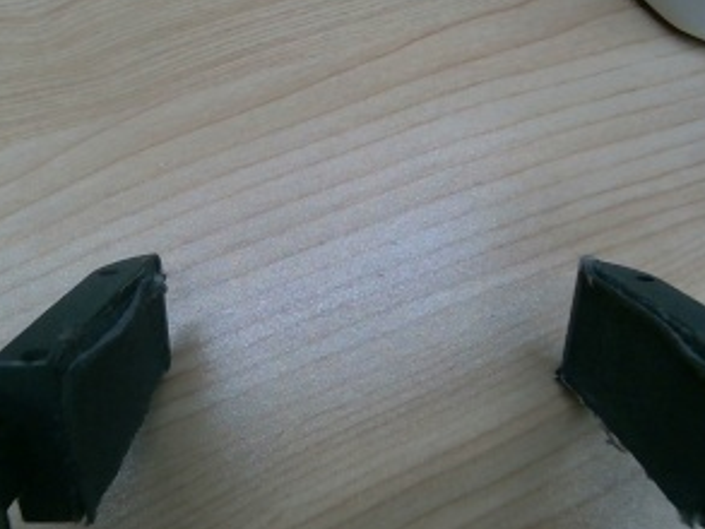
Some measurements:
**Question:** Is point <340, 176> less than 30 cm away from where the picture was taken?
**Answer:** yes

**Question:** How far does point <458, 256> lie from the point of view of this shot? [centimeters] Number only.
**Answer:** 12.4

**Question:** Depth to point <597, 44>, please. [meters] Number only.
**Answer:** 0.159

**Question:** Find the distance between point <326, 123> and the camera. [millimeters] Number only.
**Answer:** 136

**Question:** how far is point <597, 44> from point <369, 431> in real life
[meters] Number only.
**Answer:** 0.133

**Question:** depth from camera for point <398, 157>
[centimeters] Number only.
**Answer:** 13.4

